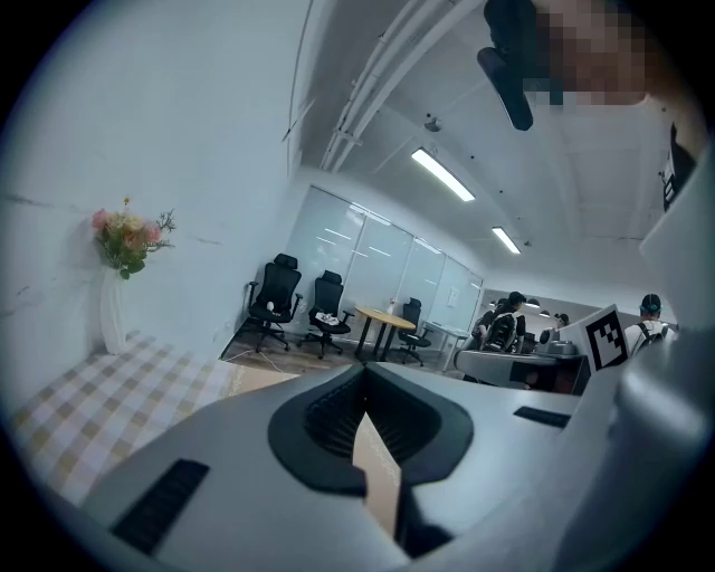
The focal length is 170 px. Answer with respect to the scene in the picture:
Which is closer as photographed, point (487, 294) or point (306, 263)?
point (306, 263)

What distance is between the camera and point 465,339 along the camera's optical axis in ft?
8.952

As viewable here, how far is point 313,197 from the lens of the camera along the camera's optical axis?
2.466 metres

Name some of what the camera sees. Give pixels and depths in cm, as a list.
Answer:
- round table (385, 321): 212.5 cm

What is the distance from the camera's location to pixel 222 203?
0.688 metres

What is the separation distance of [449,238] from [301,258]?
10.986 ft

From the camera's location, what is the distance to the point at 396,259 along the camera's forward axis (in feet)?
10.358

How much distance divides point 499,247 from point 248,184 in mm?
6039

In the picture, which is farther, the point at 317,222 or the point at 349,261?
the point at 349,261

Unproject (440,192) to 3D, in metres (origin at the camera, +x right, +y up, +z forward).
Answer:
(1.574, 1.791, 2.926)

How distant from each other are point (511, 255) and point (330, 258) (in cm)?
501.4

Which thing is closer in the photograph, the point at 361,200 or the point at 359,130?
the point at 359,130

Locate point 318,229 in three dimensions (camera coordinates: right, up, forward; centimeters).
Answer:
(-66.4, 84.8, 255.8)

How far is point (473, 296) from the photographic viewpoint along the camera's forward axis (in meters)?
4.302

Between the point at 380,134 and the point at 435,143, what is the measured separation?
842 mm

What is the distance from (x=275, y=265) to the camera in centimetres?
218.4

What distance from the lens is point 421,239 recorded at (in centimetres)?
337.9

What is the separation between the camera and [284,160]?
4.667 feet
